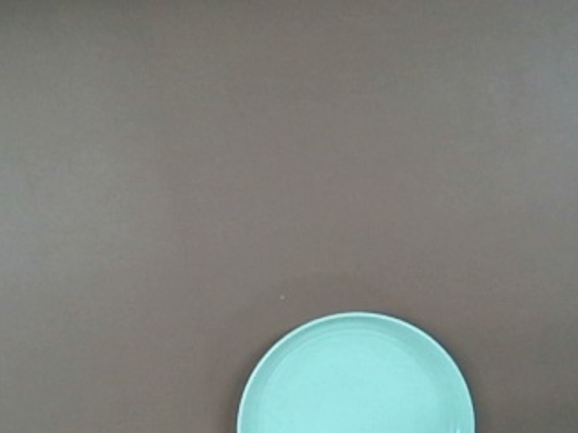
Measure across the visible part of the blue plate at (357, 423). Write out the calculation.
Actual span: about 19.7 cm
Edges: (238, 430), (473, 430)
Span in pixels = 473 - 238 = 235 px
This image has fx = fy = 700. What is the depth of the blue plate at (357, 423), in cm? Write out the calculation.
Distance from the camera = focal length * actual span / span in pixels = 700 * 19.7 / 235 = 58.7 cm
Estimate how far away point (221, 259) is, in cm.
59.3
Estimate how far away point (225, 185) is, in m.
0.59
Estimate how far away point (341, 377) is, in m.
0.60
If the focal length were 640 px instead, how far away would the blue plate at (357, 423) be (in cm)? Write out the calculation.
Distance from the camera = focal length * actual span / span in pixels = 640 * 19.7 / 235 = 53.7 cm
